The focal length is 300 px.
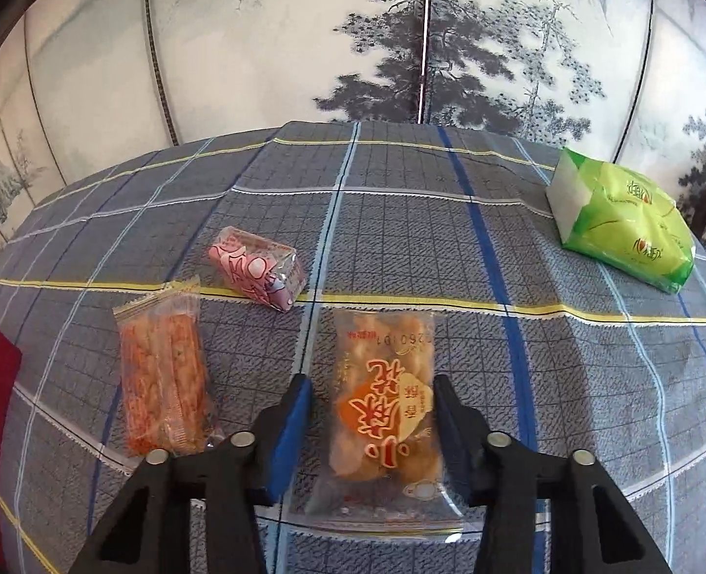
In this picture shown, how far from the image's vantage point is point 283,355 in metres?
0.139

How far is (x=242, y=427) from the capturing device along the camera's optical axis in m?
0.115

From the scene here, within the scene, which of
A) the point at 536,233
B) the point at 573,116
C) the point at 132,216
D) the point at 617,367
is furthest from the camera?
the point at 573,116

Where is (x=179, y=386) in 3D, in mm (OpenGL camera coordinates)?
(-75, -41, -109)

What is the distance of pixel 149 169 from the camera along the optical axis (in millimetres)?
324

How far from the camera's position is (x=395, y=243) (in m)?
0.187

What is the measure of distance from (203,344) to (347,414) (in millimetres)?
89

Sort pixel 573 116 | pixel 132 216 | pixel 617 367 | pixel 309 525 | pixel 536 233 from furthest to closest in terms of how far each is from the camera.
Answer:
pixel 573 116 → pixel 132 216 → pixel 536 233 → pixel 617 367 → pixel 309 525

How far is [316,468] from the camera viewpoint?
0.103 metres

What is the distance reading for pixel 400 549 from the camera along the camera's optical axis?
8.0cm

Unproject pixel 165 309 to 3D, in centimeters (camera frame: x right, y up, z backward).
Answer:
(-9.8, -1.0, -13.5)

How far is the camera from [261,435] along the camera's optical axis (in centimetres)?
7.8

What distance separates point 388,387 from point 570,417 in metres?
0.092

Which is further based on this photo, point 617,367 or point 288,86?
point 288,86

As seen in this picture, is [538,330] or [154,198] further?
[154,198]

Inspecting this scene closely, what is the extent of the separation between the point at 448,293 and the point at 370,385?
76 millimetres

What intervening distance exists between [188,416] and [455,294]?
0.145 m

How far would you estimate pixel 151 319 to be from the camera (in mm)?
129

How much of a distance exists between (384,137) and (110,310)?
0.316 meters

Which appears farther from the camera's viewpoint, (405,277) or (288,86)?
(288,86)

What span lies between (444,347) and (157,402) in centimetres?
13.5

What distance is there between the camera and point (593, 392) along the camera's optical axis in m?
0.109

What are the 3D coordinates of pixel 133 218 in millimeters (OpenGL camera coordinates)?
(-225, 73, -241)
